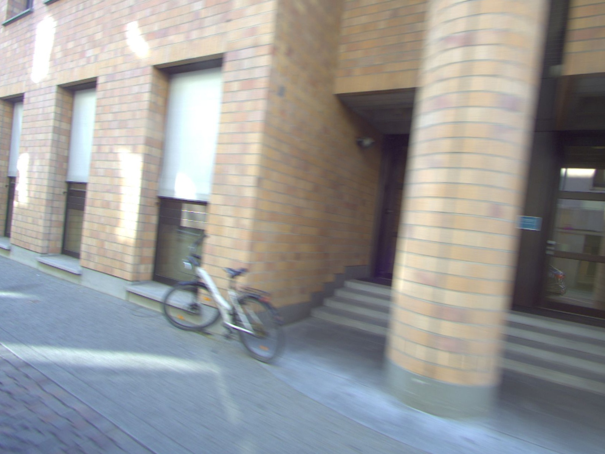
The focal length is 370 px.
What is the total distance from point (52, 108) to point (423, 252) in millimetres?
7591

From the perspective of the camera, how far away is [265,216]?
469cm

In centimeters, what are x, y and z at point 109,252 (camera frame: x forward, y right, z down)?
(608, -310, 40)

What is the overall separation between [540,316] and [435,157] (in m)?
3.73

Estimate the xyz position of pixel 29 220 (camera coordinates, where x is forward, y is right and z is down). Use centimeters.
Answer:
(771, -553, -13)

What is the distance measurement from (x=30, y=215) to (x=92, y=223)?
2.41 meters

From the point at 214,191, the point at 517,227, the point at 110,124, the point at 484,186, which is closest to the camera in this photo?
the point at 484,186

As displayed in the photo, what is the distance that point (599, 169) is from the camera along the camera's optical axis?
325 inches

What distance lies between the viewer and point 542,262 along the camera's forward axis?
6.15 meters

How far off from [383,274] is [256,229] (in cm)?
422

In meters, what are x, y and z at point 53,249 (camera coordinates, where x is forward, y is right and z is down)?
(7.52, -4.94, 0.43)

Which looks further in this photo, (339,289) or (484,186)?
(339,289)

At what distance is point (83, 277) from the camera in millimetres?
6451

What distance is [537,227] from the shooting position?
243 inches

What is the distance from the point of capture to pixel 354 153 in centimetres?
662

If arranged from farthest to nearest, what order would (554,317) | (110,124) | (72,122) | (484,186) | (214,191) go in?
(72,122), (110,124), (554,317), (214,191), (484,186)

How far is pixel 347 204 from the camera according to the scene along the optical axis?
21.7 ft

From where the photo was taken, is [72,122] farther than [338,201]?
Yes

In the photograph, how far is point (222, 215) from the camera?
472cm

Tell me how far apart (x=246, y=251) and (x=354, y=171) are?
118 inches

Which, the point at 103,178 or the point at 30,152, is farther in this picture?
the point at 30,152

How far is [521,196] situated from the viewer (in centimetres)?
322

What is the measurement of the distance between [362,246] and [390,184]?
1525mm
